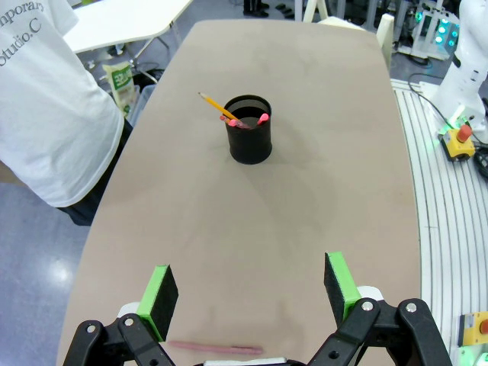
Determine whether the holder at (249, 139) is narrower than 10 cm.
Yes
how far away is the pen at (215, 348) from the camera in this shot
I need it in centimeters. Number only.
36.3
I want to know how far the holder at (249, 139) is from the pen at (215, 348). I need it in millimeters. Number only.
337
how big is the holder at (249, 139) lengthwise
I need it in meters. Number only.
0.128
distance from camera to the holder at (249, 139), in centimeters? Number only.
45.5
